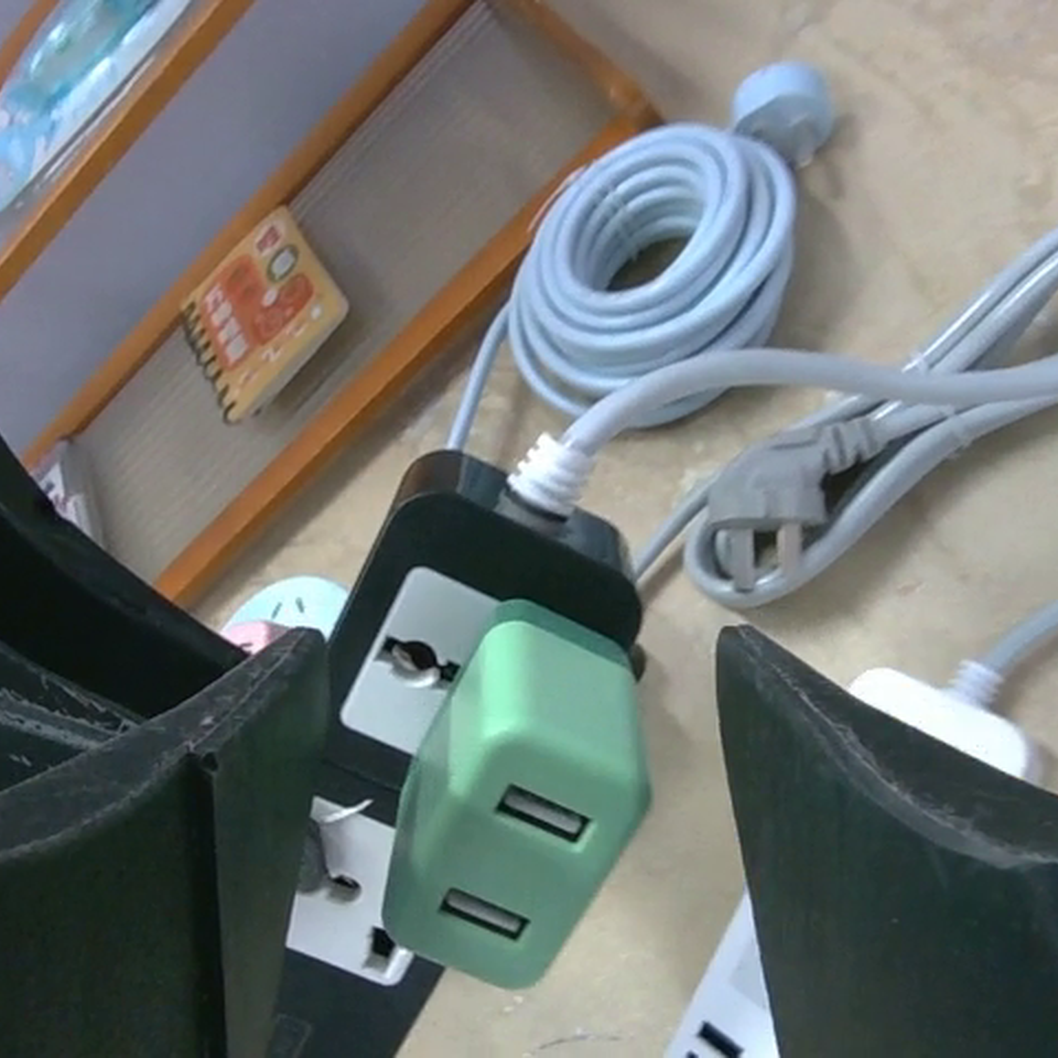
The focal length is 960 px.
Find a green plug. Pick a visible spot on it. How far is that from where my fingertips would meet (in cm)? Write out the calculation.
Where the fingertips would meet: at (520, 643), depth ~ 15.0 cm
Green plug: at (523, 805), depth ~ 12.5 cm
Forward = object depth - fingertip depth = 12.5 - 15.0 = -2.5 cm
Right of the fingertips ~ 0.1 cm
Down from the fingertips ~ 1.9 cm
Distance = sqrt(forward**2 + right**2 + down**2) = sqrt((-2.5)**2 + 0.1**2 + 1.9**2) = 3.1 cm
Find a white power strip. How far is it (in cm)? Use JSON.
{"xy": [717, 1008], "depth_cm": 26.0}
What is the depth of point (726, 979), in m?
0.261
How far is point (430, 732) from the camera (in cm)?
15.2
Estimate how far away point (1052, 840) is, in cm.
6.7
